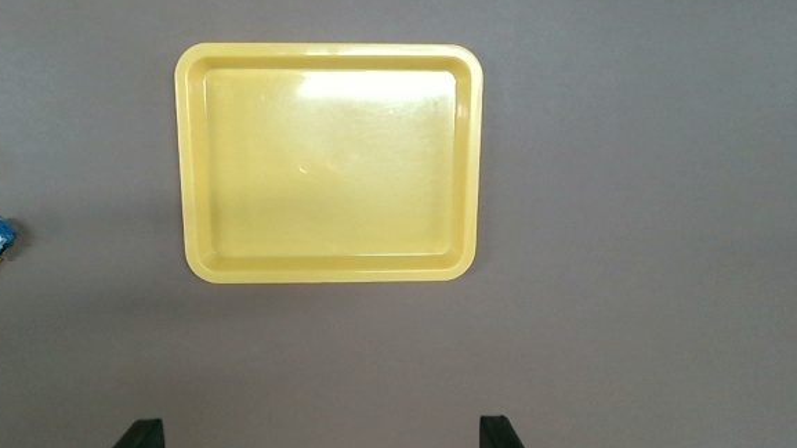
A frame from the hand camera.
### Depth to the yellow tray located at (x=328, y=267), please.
Approximately 62.4cm.

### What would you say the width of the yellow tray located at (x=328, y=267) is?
Approximately 33.2cm.

